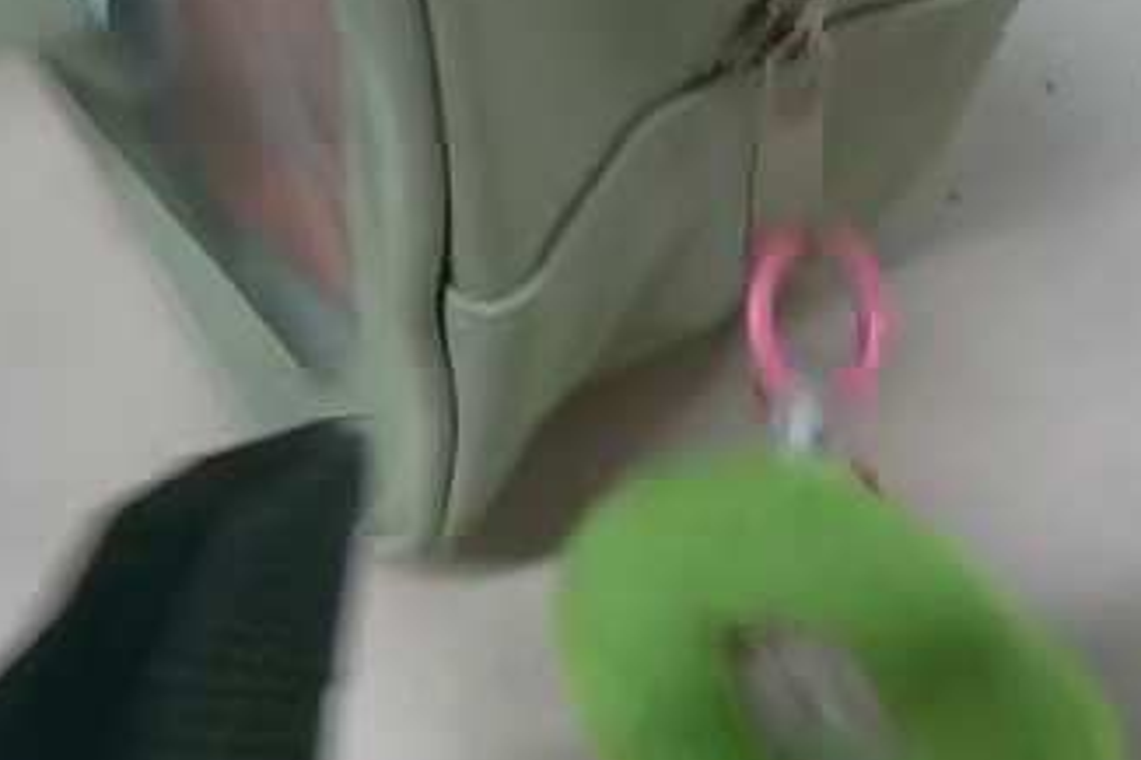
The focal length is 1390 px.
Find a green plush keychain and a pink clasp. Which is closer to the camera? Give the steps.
Green plush keychain: at (736, 698), depth: about 15.3 cm
Pink clasp: at (785, 250), depth: about 18.6 cm
Depths: 15.3 < 18.6
Closer: green plush keychain
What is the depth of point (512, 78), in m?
0.125
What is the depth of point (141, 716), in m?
0.064
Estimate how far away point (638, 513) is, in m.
0.154
